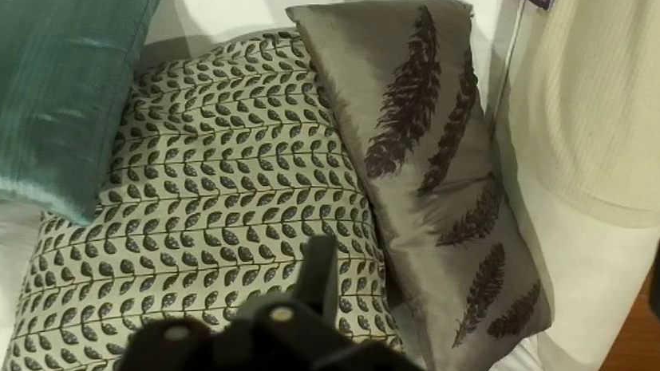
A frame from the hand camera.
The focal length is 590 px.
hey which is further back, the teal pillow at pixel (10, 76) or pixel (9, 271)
pixel (9, 271)

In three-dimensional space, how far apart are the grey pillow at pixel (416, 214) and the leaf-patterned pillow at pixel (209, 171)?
24.3 cm

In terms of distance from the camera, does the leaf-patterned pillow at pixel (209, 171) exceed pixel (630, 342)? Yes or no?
no

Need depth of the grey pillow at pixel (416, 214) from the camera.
68.8 cm

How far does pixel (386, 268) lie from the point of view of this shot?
75.8 cm

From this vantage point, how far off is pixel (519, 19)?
77.8 cm

